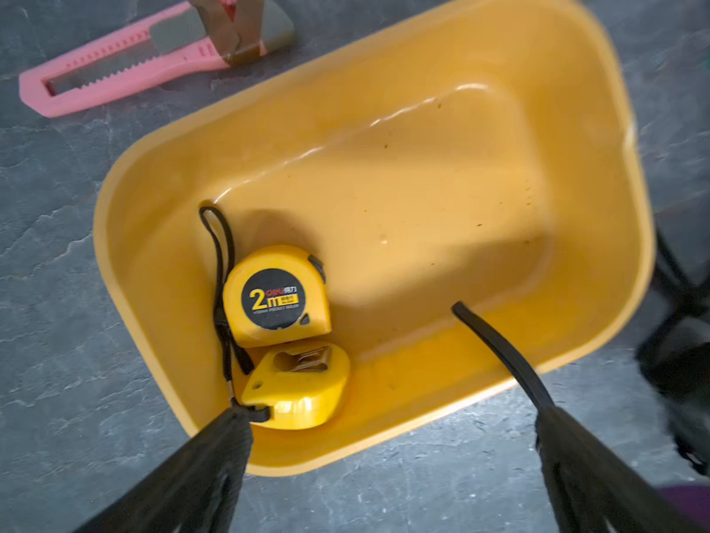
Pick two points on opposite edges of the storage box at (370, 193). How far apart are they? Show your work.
True size ≈ 16.9 cm
Endpoints: (314, 60), (462, 407)
Size in the image = √((462 − 314)² + (407 − 60)²) = 377 px
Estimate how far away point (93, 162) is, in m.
0.185
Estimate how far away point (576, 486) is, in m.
0.078
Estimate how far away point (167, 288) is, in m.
0.159
